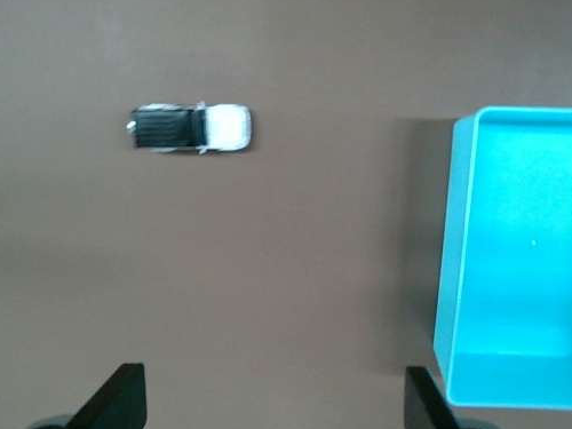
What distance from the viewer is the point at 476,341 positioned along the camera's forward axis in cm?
53.9

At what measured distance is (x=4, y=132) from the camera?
0.536m

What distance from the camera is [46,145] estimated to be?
536 millimetres

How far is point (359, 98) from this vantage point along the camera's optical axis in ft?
1.636

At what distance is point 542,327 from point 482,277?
0.103m

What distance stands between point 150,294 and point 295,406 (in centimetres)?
23.7

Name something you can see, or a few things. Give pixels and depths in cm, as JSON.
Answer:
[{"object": "bin", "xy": [453, 247], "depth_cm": 47.1}]

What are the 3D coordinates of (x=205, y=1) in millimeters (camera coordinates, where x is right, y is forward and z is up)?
(-89, 491, 235)

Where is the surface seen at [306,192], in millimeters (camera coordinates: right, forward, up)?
(24, 524, 26)

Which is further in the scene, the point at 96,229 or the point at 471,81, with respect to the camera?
the point at 96,229

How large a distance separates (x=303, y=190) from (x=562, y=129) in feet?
0.987

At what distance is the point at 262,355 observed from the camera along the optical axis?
0.565m

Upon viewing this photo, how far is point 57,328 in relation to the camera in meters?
0.580

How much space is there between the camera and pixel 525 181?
1.634ft

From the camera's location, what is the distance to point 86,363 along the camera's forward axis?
1.922 ft

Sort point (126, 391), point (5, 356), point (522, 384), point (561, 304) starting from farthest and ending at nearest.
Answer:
point (5, 356) > point (561, 304) > point (522, 384) > point (126, 391)

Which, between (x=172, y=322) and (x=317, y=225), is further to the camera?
(x=172, y=322)

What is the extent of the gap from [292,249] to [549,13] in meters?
0.392
